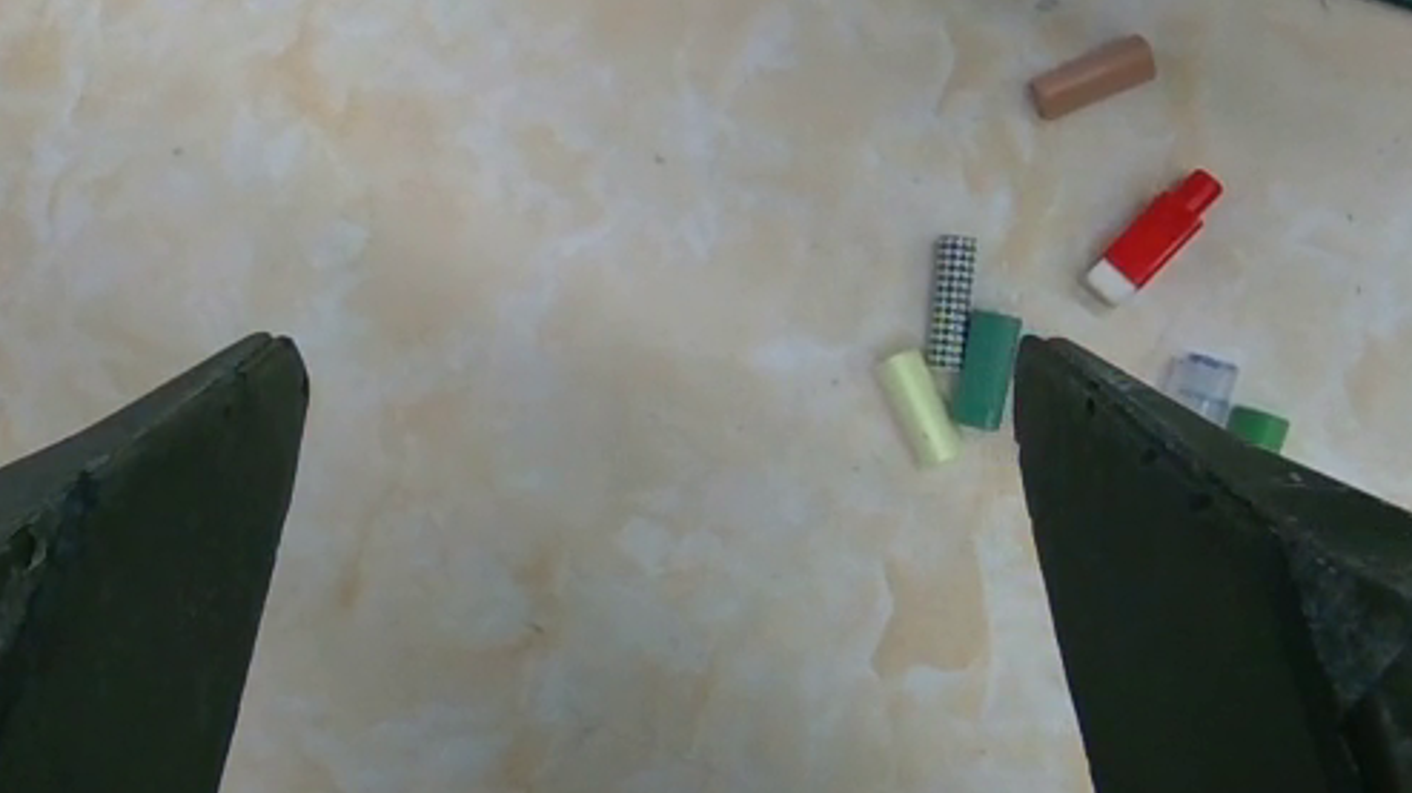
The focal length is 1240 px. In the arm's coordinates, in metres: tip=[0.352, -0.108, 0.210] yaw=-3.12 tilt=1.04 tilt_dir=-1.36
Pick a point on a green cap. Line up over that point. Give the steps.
Green cap: at (983, 385)
Spot straight below the gripper: (878, 387)
Offset right in the picture ≈ 0.028 m
Offset up in the picture ≈ 0.000 m
Picture right, in the arm's axes = (cos(yaw), sin(yaw)) = (cos(-3.12), sin(-3.12)) = (-1.000, -0.022)
Picture up, in the arm's axes = (-sin(yaw), cos(yaw)) = (0.022, -1.000)
Move = offset right * picture right + offset up * picture up = 0.028 * (-1.000, -0.022) + 0.000 * (0.022, -1.000) = (-0.028, -0.001) m
New position = tip + move = (0.352, -0.108) + (-0.028, -0.001) = (0.324, -0.109) m
Length of the move = sqrt((-0.028)^2 + (-0.001)^2) = 0.028 m
Already lined up (within 0.02 m)? 0.028 >= 0.02, so no
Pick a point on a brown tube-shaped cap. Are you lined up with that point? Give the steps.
Brown tube-shaped cap: at (1109, 70)
Spot straight below the gripper: (878, 387)
Offset right in the picture ≈ 0.063 m
Offset up in the picture ≈ 0.082 m
Picture right, in the arm's axes = (cos(yaw), sin(yaw)) = (cos(-3.12), sin(-3.12)) = (-1.000, -0.022)
Picture up, in the arm's axes = (-sin(yaw), cos(yaw)) = (0.022, -1.000)
Move = offset right * picture right + offset up * picture up = 0.063 * (-1.000, -0.022) + 0.082 * (0.022, -1.000) = (-0.061, -0.083) m
New position = tip + move = (0.352, -0.108) + (-0.061, -0.083) = (0.291, -0.191) m
Length of the move = sqrt((-0.061)^2 + (-0.083)^2) = 0.103 m
Lined up (within 0.02 m)? 0.103 >= 0.02, so no
